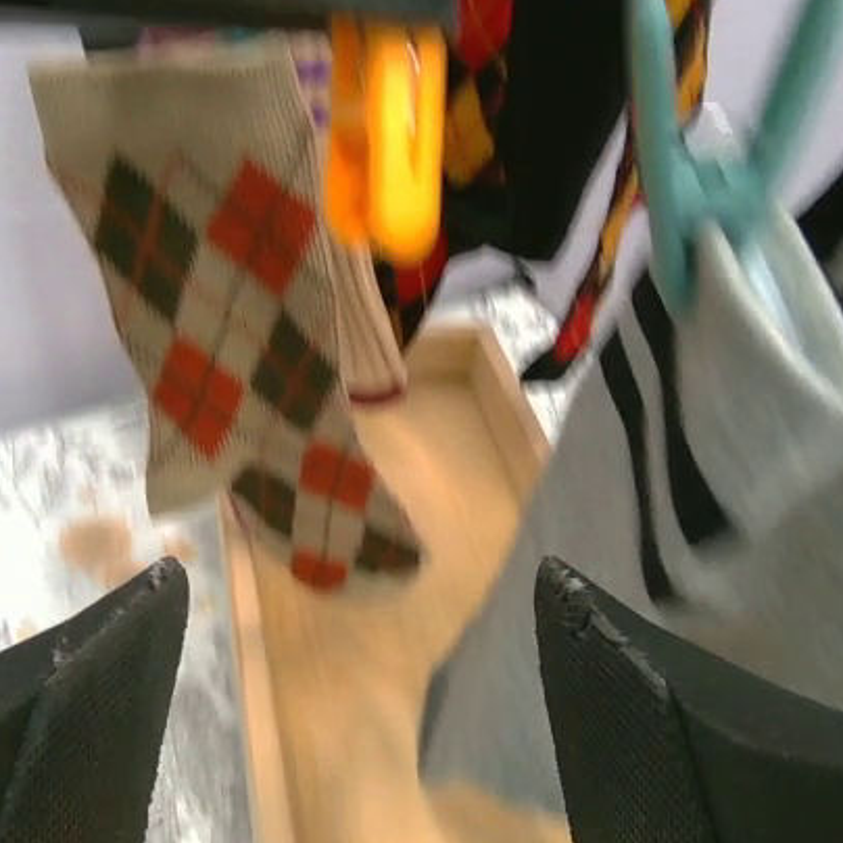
<question>Along the direction of approach, how far does the teal clothespin located at <660, 132> lie ahead of the tips? Tell me briefly.</question>
<answer>1.9 inches.</answer>
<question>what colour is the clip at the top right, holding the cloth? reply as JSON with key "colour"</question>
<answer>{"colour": "teal"}</answer>
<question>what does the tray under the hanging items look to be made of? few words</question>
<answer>Light wood</answer>
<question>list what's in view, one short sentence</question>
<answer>Several hanging socks or cloths, an orange clip, a teal clip, a shallow tray on a mottled surface, and two dark gripper fingers.</answer>
<question>How much do the fingers need to go left or right to get in line with the orange clothespin located at <387, 128>? Tell me briefly.</question>
<answer>Close to 0.2 inches to the right.</answer>
